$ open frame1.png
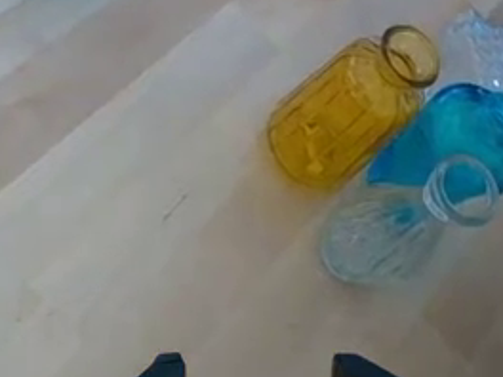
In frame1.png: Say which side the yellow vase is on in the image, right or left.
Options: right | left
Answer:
right
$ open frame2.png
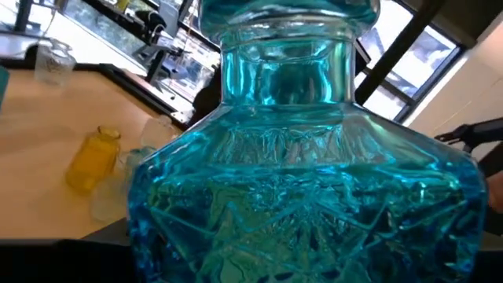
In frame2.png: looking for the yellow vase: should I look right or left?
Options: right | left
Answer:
left
